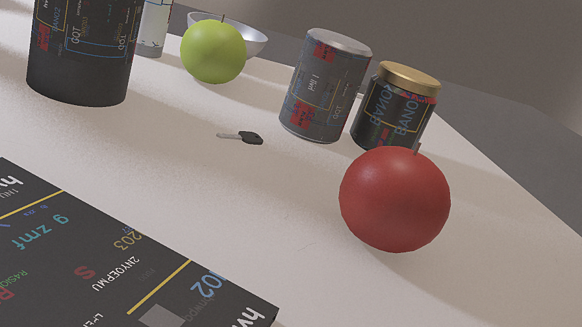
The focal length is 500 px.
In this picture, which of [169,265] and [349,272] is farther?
[349,272]

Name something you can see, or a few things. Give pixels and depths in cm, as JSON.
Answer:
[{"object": "jar", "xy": [395, 108], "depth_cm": 55.1}, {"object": "key", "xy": [243, 137], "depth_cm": 49.5}, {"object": "can", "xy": [324, 85], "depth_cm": 52.1}]

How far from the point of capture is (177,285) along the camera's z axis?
0.270m

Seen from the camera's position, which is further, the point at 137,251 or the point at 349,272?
the point at 349,272

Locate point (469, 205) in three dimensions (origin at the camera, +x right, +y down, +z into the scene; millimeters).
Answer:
(190, 45, 535)

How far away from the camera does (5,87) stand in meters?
0.431

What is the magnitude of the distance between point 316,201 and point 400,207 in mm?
99

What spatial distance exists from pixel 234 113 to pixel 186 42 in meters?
0.106

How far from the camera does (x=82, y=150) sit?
0.380 m

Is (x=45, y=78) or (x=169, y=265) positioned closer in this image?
(x=169, y=265)

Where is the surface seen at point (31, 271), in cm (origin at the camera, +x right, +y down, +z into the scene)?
(-12.6, 5.3, 24.5)

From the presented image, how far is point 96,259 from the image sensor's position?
0.267m

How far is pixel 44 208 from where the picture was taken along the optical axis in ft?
0.953

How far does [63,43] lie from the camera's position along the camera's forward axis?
420mm

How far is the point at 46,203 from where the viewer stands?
0.968 feet

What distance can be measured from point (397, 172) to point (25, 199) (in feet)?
0.777

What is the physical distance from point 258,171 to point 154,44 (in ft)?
0.906

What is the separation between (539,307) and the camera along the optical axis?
392 millimetres
